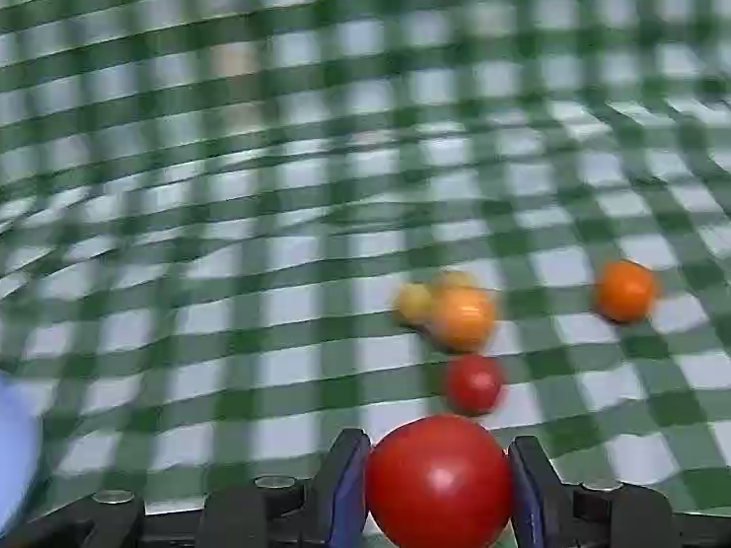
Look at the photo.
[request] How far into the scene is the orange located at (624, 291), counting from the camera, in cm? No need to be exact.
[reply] I'd estimate 43 centimeters.
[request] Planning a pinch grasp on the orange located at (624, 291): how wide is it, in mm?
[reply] About 36 millimeters.
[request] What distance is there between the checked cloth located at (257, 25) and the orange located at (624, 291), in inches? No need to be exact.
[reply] Estimated: 16 inches.
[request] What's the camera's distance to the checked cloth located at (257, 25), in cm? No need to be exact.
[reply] 63 centimeters, roughly.
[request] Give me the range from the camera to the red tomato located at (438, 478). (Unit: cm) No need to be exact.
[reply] 12 centimeters, roughly.
